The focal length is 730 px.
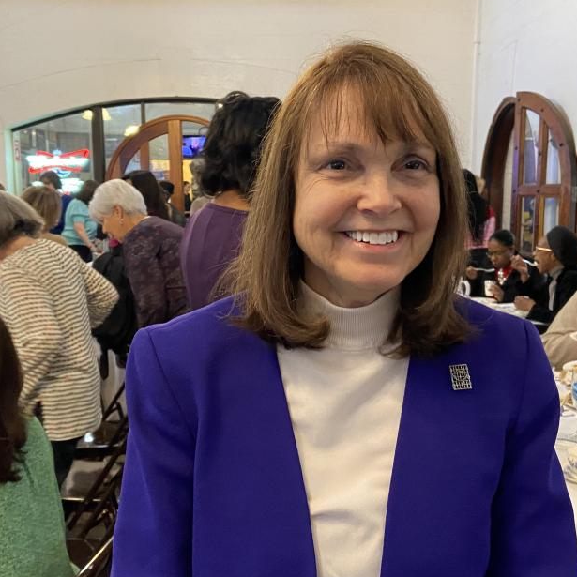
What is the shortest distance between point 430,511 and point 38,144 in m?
9.41

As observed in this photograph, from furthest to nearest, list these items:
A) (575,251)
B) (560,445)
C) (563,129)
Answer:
(563,129)
(575,251)
(560,445)

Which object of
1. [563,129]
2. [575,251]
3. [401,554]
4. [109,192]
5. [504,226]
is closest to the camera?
[401,554]

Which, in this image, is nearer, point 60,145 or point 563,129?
point 563,129

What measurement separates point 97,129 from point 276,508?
898 centimetres

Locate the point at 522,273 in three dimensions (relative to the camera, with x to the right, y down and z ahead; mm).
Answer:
(1514, -97, 4763)

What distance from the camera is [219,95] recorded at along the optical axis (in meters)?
8.81

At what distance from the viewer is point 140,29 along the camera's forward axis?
8.62m

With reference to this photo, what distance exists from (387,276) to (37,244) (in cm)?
188

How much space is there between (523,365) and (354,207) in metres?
0.31

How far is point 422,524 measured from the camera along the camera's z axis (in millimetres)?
881

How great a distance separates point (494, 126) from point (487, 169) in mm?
461

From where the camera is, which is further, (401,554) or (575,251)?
(575,251)

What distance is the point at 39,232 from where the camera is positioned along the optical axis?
265 centimetres

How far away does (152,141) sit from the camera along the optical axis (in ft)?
31.0

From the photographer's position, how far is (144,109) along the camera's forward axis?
9204 mm

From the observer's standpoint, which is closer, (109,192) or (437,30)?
(109,192)

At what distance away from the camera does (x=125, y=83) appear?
8761 millimetres

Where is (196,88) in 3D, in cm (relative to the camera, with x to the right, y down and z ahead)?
(-110, -238, 877)

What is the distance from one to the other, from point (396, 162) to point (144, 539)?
0.56 meters

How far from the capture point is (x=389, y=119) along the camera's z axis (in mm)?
861

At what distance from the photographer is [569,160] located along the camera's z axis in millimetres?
5213

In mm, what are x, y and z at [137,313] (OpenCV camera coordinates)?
(-661, 111, 3201)
